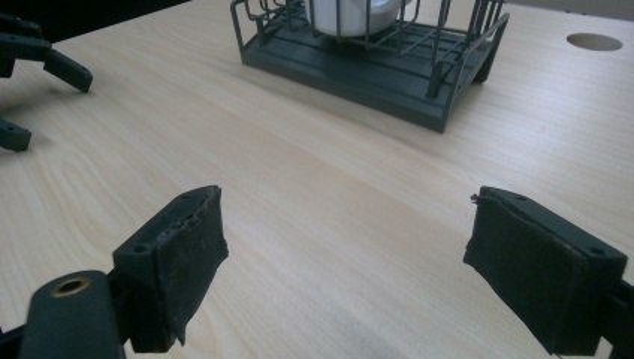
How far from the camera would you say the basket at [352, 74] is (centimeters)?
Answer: 28.3
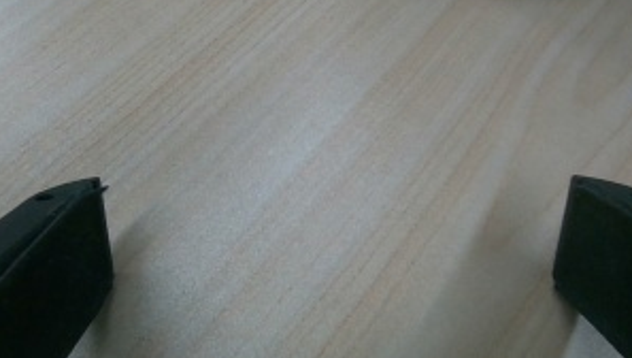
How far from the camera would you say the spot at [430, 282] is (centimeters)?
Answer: 9.7
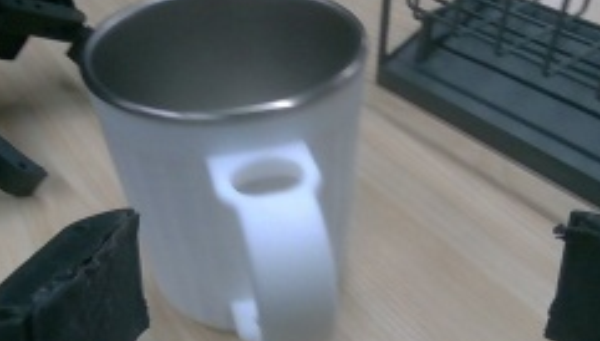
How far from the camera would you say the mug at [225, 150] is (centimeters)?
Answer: 13.9
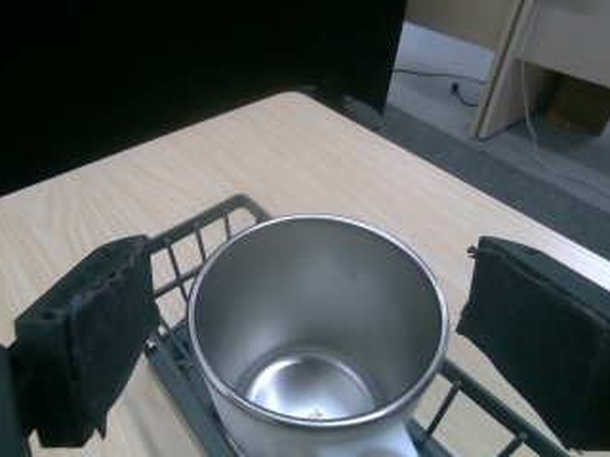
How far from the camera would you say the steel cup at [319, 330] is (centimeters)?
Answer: 20.8
